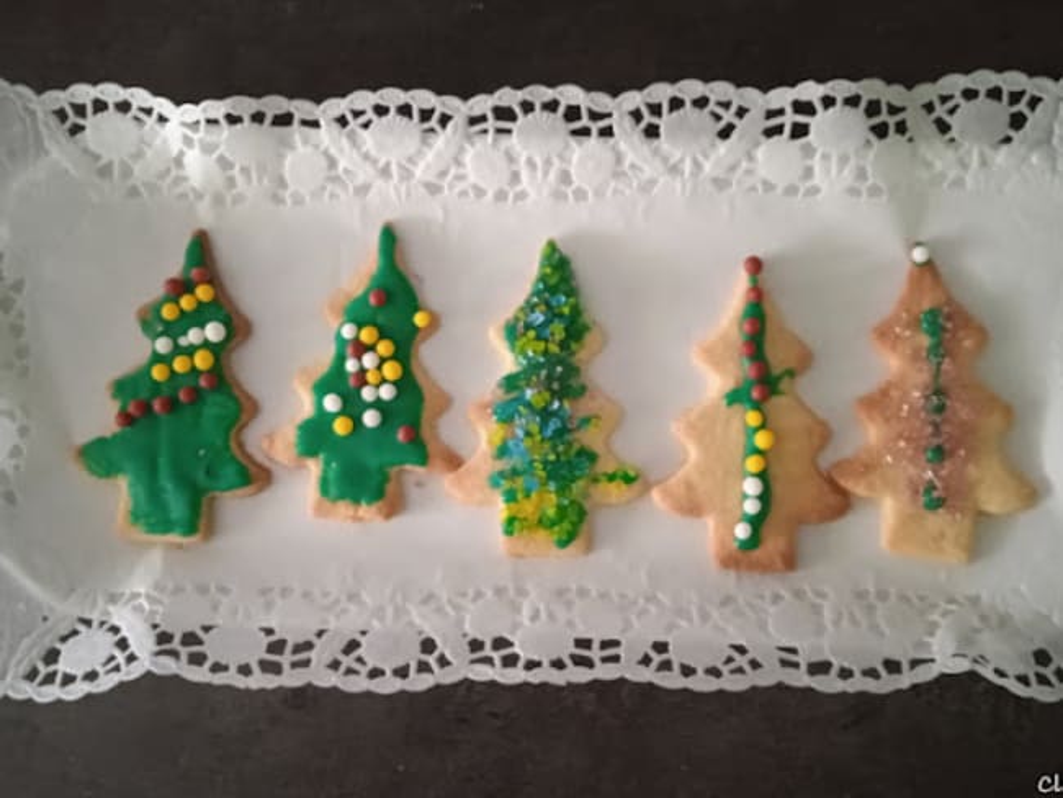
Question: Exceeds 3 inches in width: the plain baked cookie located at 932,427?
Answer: No.

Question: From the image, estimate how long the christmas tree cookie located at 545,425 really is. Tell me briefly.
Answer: About 3.3 inches.

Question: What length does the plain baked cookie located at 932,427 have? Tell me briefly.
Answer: Somewhere around 3.3 inches.

